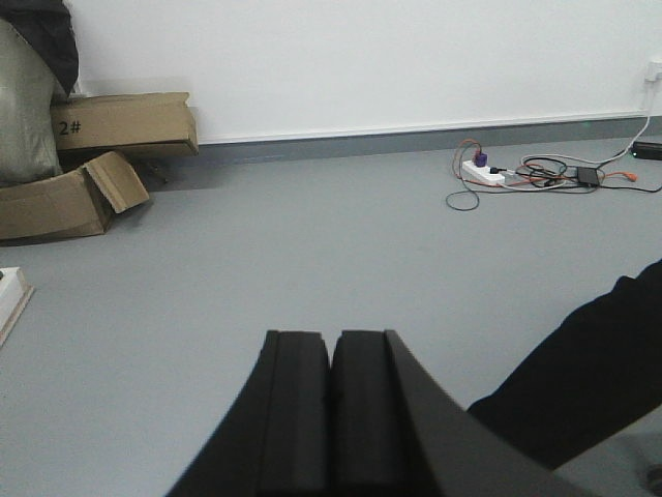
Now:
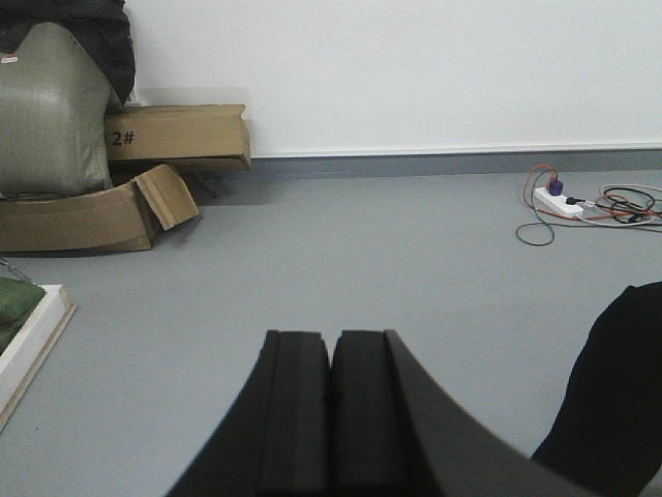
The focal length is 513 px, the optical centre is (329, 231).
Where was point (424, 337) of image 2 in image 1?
[365, 292]
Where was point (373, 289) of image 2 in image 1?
[319, 256]
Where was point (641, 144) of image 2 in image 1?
[555, 118]
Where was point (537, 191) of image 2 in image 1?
[464, 163]
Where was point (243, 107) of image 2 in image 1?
[187, 94]
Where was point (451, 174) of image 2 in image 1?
[388, 153]
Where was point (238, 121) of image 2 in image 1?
[183, 107]
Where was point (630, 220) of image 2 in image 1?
[545, 184]
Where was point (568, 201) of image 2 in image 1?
[491, 171]
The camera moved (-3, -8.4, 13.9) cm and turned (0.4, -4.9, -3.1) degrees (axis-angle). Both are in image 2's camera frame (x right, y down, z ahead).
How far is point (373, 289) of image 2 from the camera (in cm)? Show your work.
Same point in image 1: (319, 256)
Lens distortion: small
Corrected for the turn = (319, 256) rotated by (-0.4, 4.9, 3.1) degrees = (361, 260)
Disparity in y = 260 - 289 = -29 px
Pixels from centre = 260 - 231 = 29 px
Depth = (focal length * move down - pixels from centre * move ahead) / disparity = (513 * (-8.4) - 29 * 13.9) / (-29) = (-4309.2 - 403.1) / (-29) = -4712.3 / (-29) = 162.5 cm
